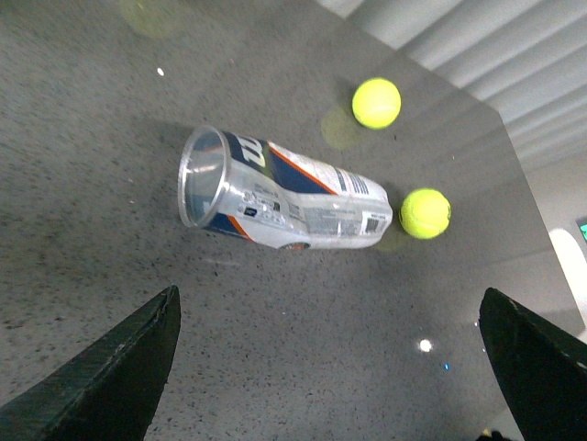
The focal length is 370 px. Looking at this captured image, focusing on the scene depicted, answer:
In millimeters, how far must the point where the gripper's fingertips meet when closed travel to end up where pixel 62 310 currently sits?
195

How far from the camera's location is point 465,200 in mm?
700

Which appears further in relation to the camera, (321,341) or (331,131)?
(331,131)

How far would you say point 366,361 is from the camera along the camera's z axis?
1.254 ft

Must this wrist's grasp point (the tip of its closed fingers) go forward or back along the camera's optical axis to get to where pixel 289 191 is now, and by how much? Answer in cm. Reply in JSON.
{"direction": "forward", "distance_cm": 18.6}

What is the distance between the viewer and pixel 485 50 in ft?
2.573

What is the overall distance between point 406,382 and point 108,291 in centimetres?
33.3

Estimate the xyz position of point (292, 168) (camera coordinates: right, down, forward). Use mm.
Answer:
(-1, -46, 297)

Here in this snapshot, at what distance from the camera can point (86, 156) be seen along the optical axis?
264 mm

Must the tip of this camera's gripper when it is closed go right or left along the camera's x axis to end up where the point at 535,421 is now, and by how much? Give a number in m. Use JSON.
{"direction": "right", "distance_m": 0.045}

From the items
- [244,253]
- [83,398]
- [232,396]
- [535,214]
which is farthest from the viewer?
[535,214]

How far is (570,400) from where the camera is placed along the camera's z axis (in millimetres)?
72

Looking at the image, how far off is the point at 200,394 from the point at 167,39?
320mm

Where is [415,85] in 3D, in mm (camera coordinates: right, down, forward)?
(249, -284, 739)

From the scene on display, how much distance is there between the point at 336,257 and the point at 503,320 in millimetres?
316

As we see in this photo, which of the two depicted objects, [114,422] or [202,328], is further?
[202,328]

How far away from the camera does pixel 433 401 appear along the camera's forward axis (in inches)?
17.03

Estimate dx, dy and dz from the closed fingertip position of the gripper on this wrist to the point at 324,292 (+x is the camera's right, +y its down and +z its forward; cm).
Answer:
(2.3, 4.7, 27.4)

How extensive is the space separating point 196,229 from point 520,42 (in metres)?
0.839

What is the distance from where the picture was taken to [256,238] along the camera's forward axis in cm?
28.0

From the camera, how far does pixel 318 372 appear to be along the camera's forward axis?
0.336 metres

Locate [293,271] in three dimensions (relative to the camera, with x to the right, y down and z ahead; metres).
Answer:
(0.000, 0.044, 0.358)

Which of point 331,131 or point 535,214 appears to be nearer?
point 331,131

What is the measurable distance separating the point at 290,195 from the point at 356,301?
6.82 inches

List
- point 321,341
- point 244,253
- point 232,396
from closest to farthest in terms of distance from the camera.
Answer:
1. point 232,396
2. point 244,253
3. point 321,341

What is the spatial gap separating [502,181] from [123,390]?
3.352ft

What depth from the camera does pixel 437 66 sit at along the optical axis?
0.809 metres
